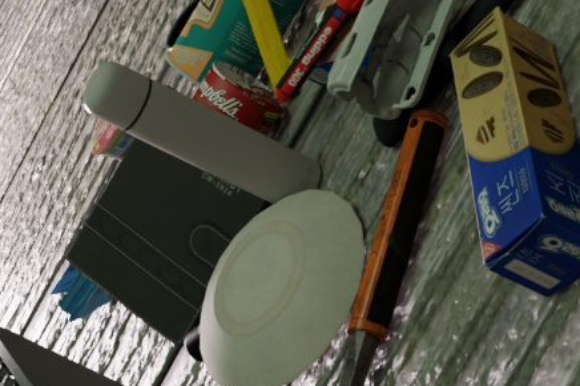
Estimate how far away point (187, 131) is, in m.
1.052
